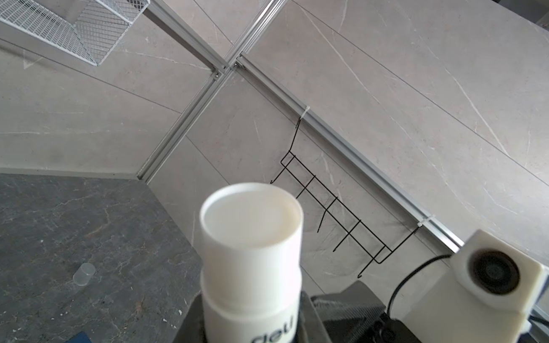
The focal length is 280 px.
Prompt: Range to pixel (x=435, y=246)? Round it.
Response: ~0.69 m.

Prompt: Next, the distance between pixel (x=459, y=148) and pixel (x=415, y=188). Round it.
Response: ~0.13 m.

Prompt: Please tell me the depth of pixel (x=138, y=98) as seen from the camera. Round it.
Response: ~0.68 m.

Prompt: distance from camera to pixel (x=471, y=6)? Round it.
Response: ~0.70 m.

Prompt: How far away does pixel (x=415, y=188) sit from the point where this was shot? Round it.
Response: ~0.71 m.

